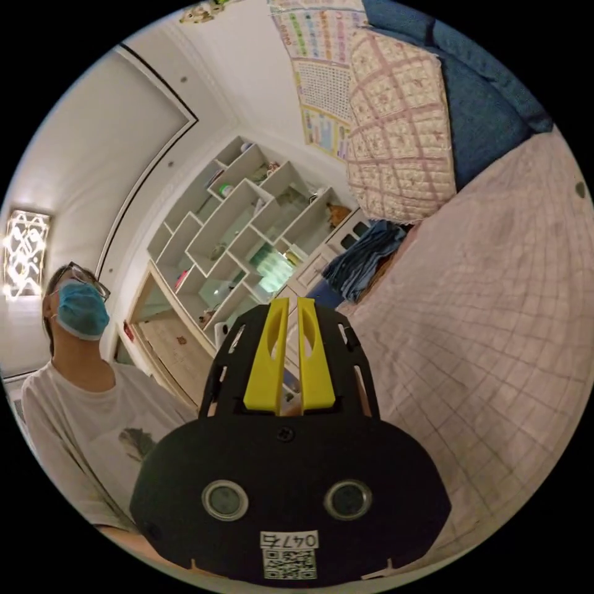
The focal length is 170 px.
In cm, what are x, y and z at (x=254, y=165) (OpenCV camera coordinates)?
(-75.2, -225.4, 234.0)

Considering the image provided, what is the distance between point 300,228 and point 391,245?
5.086 feet

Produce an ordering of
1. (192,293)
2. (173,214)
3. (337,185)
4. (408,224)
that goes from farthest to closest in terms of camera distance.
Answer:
(192,293)
(173,214)
(337,185)
(408,224)

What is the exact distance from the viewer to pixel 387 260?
42.92 inches

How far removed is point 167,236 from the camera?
257.7 centimetres

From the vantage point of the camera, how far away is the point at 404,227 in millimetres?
1057

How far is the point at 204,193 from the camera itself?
2.462 meters

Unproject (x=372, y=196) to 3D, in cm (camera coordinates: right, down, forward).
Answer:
(56.7, -80.6, 114.0)

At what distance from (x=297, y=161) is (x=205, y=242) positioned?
73.52 inches

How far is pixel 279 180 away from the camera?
2211 mm

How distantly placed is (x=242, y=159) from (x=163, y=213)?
1.658 m

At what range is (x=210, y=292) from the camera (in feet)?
10.264

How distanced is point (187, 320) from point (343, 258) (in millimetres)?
2755

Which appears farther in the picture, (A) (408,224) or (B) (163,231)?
(B) (163,231)

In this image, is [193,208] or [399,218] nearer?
[399,218]

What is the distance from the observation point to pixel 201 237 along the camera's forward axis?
7.731 feet

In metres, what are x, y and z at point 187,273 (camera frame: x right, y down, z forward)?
(-1.904, -0.457, 2.573)

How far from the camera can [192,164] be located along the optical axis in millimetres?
2054

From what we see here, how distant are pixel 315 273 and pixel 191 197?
250.7 cm

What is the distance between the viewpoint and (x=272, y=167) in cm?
219.6

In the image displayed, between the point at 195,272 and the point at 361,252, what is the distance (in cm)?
266.8

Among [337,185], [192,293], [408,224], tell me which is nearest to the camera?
[408,224]

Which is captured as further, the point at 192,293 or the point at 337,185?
the point at 192,293
